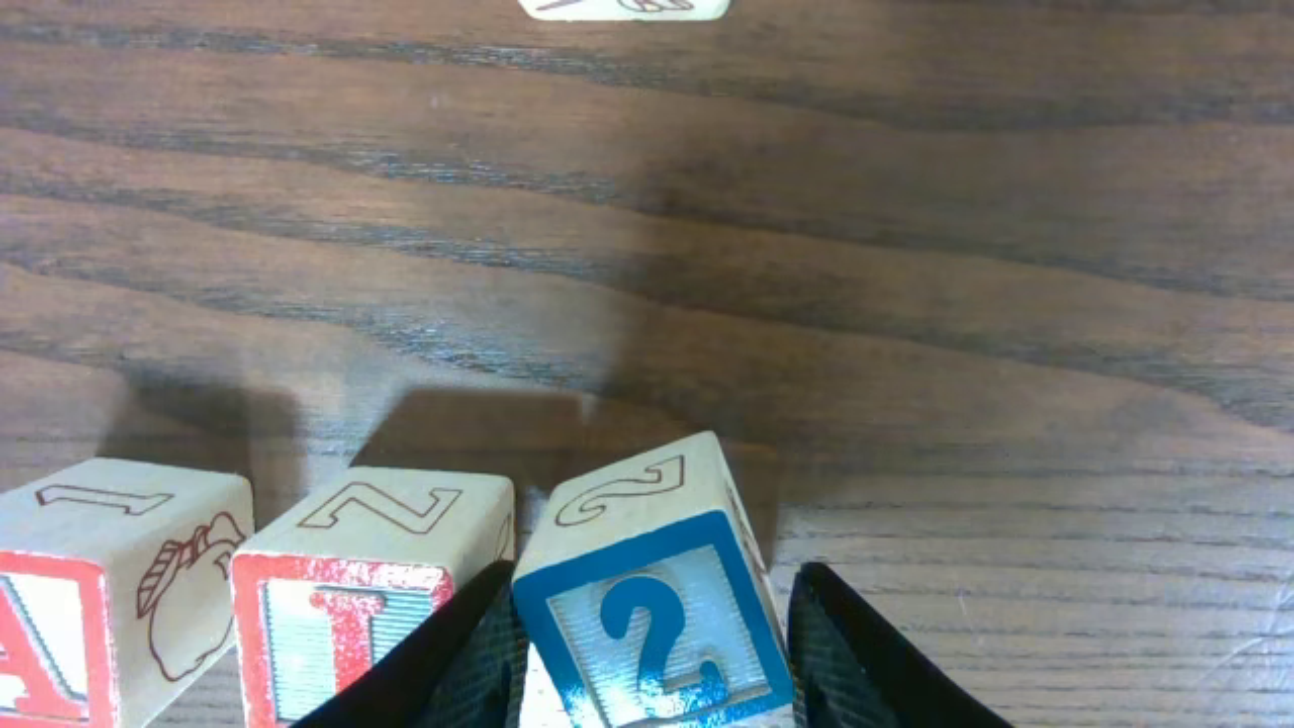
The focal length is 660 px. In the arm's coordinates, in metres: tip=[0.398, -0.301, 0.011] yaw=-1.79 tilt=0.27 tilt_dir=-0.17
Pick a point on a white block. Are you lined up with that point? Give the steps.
White block: pixel (348, 569)
Going straight down, the gripper lands at: (646, 597)
Offset right in the image ≈ -0.038 m
Offset up in the image ≈ 0.009 m
Image right, in the arm's axes = (cos(yaw), sin(yaw)) = (cos(-1.79), sin(-1.79)) = (-0.217, -0.976)
Image up, in the arm's axes = (-sin(yaw), cos(yaw)) = (0.976, -0.217)
Move = offset right × image right + offset up × image up = -0.038 × (-0.217, -0.976) + 0.009 × (0.976, -0.217) = (0.017, 0.035) m
Goal = tip + move = (0.398, -0.301) + (0.017, 0.035) = (0.415, -0.266) m
Distance to move = √(0.017² + 0.035²) = 0.039 m
Lined up (within 0.02 m)? 0.039 ≥ 0.02, so no
